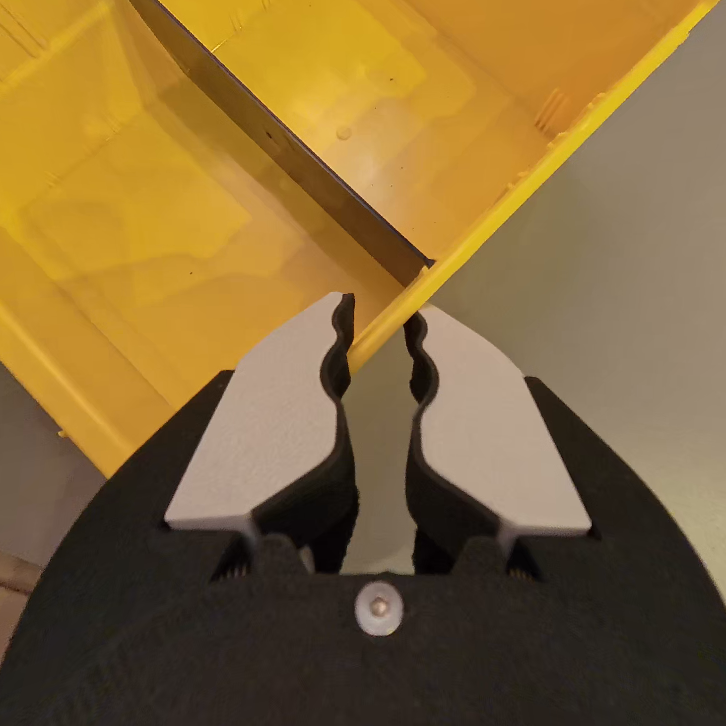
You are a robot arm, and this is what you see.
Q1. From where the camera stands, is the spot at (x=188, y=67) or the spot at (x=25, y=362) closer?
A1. the spot at (x=25, y=362)

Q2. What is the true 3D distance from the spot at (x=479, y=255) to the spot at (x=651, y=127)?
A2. ~13.2 cm

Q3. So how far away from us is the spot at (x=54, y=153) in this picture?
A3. ~21.2 cm

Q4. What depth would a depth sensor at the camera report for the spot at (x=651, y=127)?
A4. ~22.1 cm

